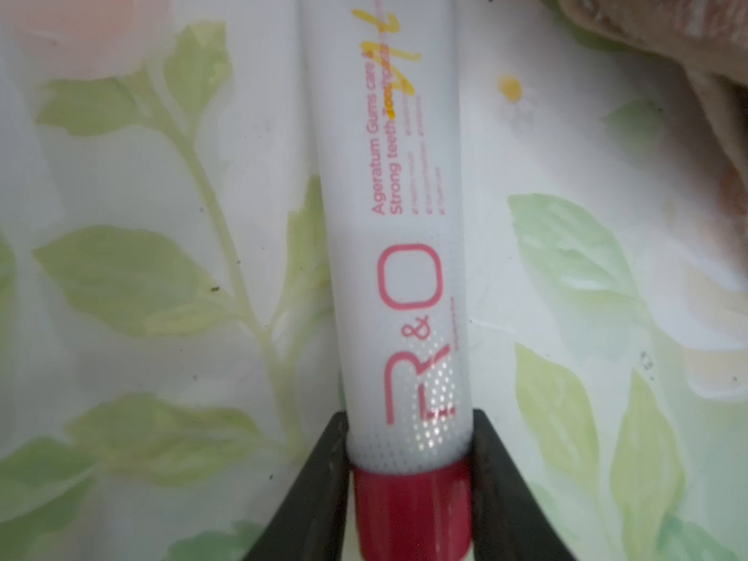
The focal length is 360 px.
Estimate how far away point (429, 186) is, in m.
0.088
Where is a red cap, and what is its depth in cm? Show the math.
Pixel: (414, 513)
Endpoints: (356, 513), (470, 508)
Size in pixels = √((470 - 356)² + (513 - 508)²) = 114 px
Physical size ≈ 2.6 cm
Distance = focal length · physical size / size in pixels = 360 · 2.6 / 114 = 8.2 cm
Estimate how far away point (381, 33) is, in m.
0.096
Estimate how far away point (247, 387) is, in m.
0.097
